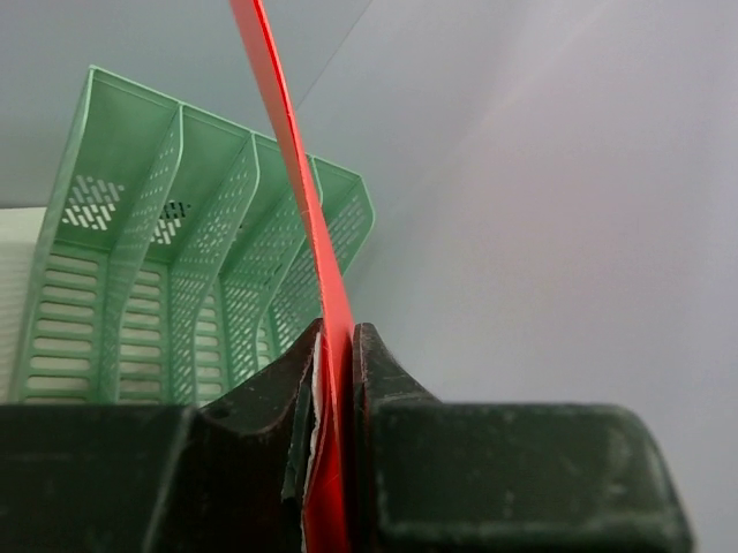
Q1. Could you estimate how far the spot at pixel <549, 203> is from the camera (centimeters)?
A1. 54.0 cm

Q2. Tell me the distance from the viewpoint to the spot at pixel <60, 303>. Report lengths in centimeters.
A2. 53.7 cm

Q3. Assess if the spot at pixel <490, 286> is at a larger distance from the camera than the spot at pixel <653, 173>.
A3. yes

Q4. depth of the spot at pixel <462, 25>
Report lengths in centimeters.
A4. 56.0 cm

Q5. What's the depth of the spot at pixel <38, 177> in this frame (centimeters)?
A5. 57.5 cm

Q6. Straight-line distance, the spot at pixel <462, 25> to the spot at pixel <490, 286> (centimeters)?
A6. 33.3 cm

